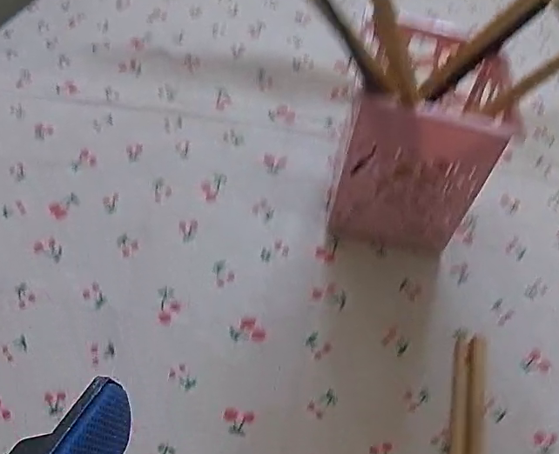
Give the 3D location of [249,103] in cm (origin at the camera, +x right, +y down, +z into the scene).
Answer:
(-2.1, -8.2, 35.4)

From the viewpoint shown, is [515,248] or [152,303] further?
[515,248]

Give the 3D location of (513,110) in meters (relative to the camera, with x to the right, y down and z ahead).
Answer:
(0.105, -0.054, 0.224)

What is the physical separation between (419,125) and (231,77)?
18.2 centimetres

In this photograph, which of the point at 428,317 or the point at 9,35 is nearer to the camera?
the point at 428,317

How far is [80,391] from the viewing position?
229 mm

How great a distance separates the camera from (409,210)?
27.1 cm

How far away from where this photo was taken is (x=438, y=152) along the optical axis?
9.15 inches

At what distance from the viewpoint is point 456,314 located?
0.895 feet

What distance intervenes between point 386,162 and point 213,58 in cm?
18.3

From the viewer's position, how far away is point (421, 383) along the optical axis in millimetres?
248

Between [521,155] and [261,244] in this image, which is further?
[521,155]

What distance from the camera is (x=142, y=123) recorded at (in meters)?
0.334

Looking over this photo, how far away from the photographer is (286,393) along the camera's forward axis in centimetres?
24.0

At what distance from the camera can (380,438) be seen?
0.230 metres

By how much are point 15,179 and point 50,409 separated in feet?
0.472

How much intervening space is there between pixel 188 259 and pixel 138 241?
0.029 m
